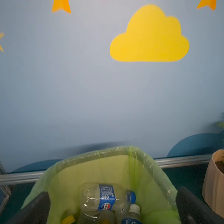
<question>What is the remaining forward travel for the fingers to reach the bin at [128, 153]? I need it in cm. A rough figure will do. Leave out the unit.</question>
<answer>19</answer>
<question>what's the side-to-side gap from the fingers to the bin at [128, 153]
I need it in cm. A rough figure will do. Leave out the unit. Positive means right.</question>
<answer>5</answer>
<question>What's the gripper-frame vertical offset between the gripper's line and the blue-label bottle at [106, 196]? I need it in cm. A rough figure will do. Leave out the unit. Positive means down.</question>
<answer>22</answer>
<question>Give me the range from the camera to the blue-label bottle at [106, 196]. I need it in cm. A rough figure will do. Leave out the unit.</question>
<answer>32</answer>
